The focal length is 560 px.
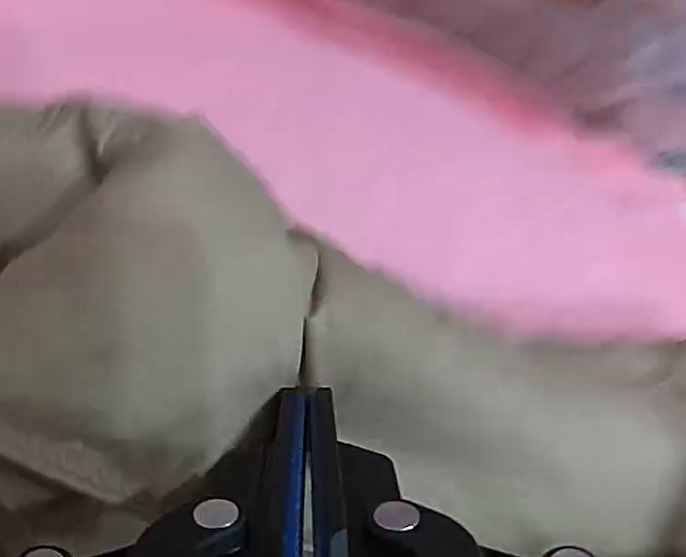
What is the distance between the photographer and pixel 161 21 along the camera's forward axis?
20.2cm

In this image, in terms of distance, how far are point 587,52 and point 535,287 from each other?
0.129 m

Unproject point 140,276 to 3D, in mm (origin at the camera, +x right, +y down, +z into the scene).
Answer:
(-42, 0, 111)

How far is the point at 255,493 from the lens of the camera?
86 mm

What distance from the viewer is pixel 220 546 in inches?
2.82

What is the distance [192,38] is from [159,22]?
0.016 m

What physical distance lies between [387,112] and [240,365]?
0.504ft

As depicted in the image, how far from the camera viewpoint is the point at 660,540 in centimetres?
18.3

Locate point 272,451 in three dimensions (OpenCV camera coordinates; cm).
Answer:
(-1.2, 3.1, 9.7)

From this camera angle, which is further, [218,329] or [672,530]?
[672,530]

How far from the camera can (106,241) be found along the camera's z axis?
0.111 metres

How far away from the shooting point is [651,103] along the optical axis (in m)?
0.294

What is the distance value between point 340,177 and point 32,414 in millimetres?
141

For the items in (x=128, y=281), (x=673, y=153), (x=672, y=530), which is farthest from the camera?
(x=673, y=153)

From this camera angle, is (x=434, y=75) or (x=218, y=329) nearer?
(x=218, y=329)

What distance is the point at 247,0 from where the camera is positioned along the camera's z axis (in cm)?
22.9

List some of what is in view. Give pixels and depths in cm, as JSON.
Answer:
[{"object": "pink blanket", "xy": [309, 58], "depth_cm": 23.0}, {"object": "beige padded jacket", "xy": [16, 323], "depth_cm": 10.3}]

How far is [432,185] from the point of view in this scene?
0.229m
